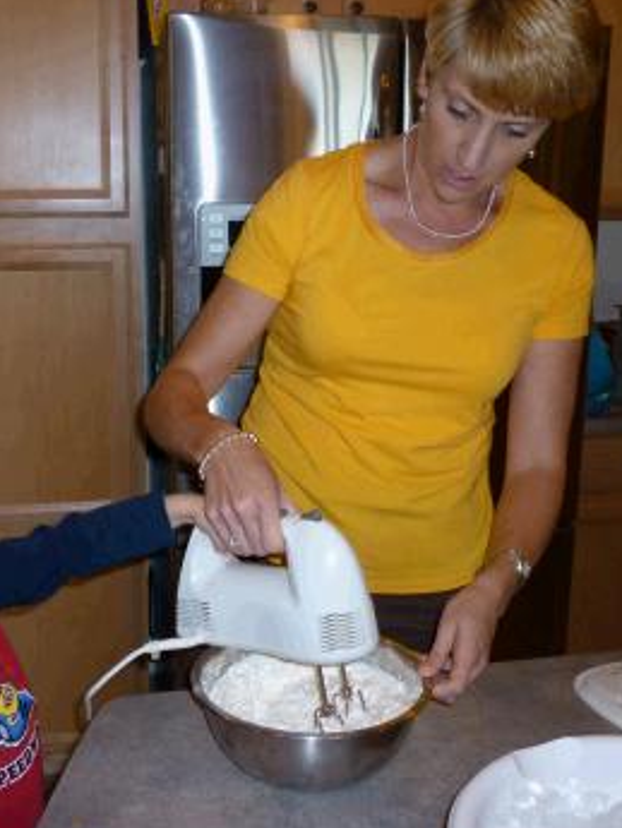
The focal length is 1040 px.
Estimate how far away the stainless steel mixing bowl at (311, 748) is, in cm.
87.0
